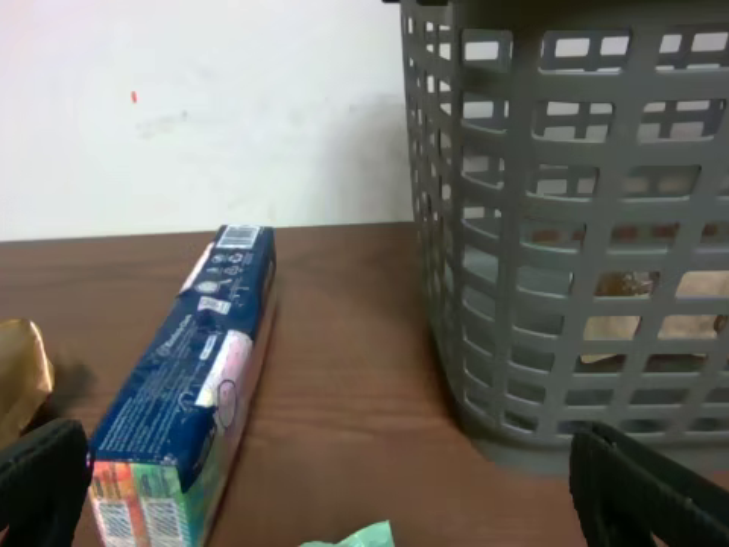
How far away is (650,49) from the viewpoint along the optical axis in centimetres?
16.0

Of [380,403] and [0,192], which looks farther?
[0,192]

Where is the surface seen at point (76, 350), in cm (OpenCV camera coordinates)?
(-24.9, 6.6, 40.7)

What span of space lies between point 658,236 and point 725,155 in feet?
0.122

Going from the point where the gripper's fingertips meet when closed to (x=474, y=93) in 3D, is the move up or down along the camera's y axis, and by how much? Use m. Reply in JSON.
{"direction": "up", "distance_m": 0.103}

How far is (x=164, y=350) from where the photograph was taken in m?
0.291

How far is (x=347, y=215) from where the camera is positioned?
0.629m

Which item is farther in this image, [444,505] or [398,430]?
[398,430]

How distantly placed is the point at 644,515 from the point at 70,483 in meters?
0.097

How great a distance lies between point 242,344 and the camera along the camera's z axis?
0.312 m

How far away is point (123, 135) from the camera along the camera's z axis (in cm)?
56.0

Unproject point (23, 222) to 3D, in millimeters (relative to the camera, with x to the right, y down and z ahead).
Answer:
(-439, -66, 600)

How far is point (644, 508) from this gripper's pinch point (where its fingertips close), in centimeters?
5.3

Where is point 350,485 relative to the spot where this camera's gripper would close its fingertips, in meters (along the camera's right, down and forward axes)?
(-0.001, 0.093, 0.200)

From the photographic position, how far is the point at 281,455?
0.314 meters

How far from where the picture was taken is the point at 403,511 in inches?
11.04

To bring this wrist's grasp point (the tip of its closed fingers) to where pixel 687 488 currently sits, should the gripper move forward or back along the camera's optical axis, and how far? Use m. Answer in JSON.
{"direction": "back", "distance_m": 0.025}

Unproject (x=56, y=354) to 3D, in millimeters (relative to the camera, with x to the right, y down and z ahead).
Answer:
(-264, 70, 402)

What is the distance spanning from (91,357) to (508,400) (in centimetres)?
33.3

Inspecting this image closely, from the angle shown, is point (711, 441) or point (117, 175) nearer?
point (711, 441)

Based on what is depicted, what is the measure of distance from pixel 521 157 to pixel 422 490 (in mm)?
203

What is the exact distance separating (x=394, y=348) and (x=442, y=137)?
0.701ft

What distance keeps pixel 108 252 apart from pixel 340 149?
306 mm

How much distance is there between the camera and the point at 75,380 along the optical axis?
37.3 cm

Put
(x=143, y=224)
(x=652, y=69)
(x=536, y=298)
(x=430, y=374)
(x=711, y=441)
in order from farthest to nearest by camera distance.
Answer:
(x=143, y=224), (x=430, y=374), (x=711, y=441), (x=536, y=298), (x=652, y=69)

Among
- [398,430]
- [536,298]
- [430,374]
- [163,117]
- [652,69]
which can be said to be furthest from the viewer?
[163,117]

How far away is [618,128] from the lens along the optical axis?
6.81 inches
